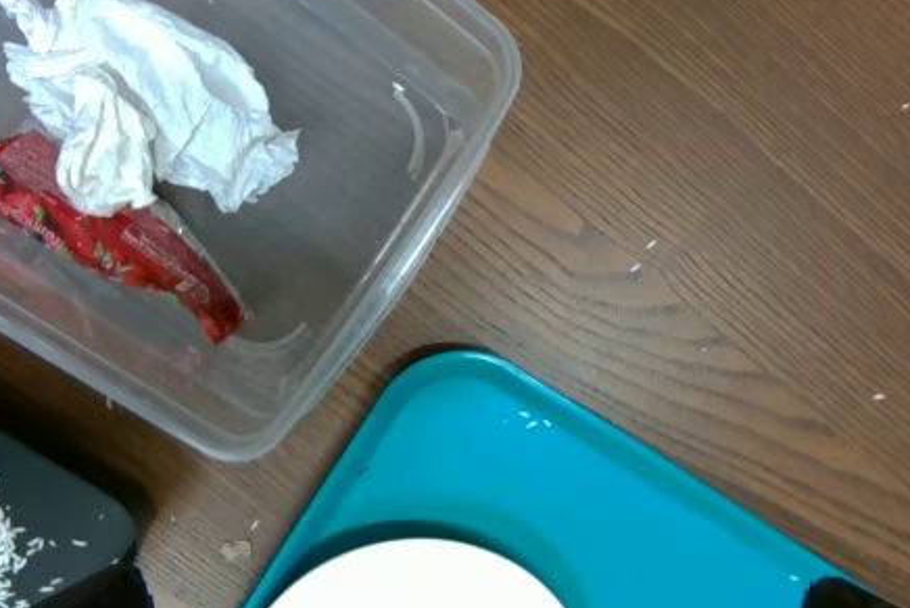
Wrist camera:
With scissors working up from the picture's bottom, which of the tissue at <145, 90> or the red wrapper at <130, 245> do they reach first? the red wrapper
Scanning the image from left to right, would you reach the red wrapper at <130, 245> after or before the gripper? before
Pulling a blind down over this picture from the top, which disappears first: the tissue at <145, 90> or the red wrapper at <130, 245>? the tissue
